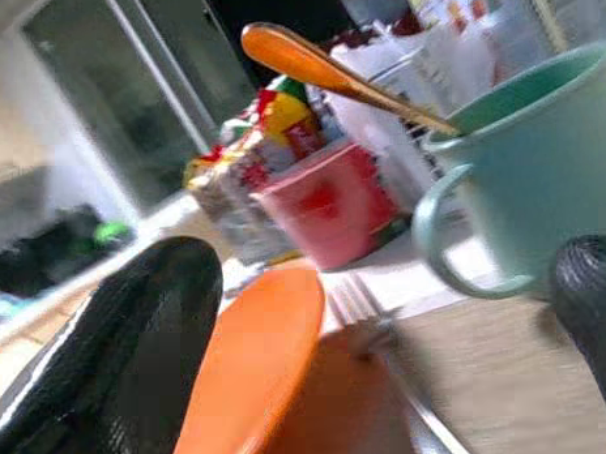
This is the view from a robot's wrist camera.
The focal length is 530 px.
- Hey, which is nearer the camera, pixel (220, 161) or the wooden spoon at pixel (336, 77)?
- Should be the wooden spoon at pixel (336, 77).
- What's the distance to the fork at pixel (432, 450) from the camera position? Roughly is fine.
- The depth is 17 centimetres.
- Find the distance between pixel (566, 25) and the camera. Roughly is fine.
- It's about 30 centimetres away.
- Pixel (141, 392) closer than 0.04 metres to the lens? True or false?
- False.
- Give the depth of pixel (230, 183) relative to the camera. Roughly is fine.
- It's 53 centimetres away.
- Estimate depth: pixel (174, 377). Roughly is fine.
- 8 centimetres, roughly.
